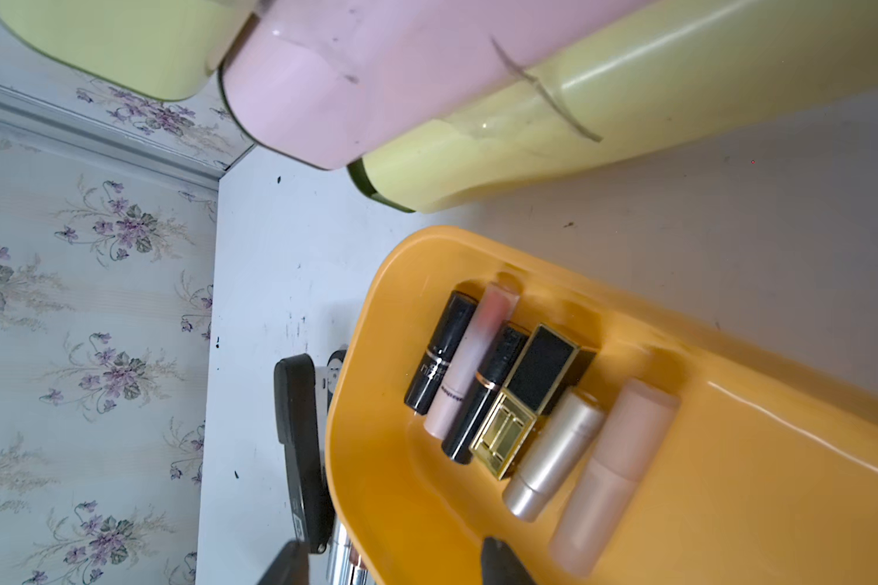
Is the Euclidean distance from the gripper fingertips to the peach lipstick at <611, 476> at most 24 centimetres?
Yes.
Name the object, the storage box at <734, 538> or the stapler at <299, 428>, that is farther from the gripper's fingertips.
The stapler.
